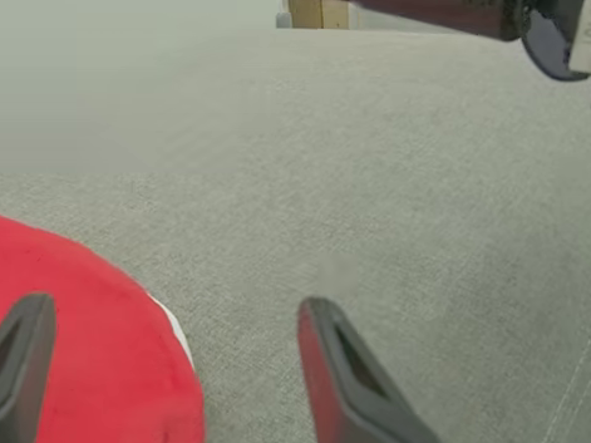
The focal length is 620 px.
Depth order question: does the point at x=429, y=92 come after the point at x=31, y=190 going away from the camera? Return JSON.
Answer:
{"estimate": true}
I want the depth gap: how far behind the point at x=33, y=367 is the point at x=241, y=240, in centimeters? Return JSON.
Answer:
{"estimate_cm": 25.5}
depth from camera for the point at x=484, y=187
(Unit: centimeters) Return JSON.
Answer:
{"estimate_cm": 39.6}
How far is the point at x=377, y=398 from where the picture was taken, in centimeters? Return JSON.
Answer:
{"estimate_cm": 8.7}
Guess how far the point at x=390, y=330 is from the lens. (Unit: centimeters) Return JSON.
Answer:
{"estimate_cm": 29.1}
